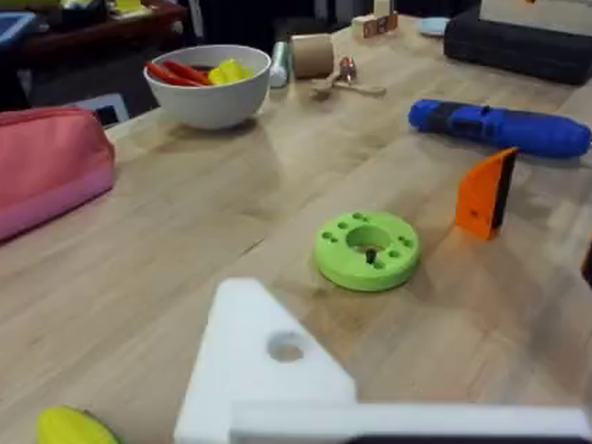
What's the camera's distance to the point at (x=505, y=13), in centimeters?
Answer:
77 cm.
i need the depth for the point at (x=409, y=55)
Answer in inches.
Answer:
34 in.
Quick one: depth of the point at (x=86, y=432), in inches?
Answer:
12 in.
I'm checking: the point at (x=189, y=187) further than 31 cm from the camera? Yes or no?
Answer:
Yes.
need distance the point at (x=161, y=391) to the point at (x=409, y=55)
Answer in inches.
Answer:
28 in.
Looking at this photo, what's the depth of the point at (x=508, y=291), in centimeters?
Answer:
39 cm.
